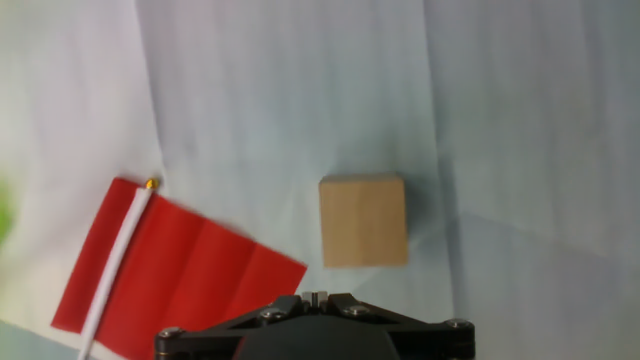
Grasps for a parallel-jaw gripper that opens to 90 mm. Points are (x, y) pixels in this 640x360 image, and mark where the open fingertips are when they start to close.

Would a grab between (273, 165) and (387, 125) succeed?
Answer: No

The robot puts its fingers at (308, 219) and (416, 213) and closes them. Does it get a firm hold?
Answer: Yes

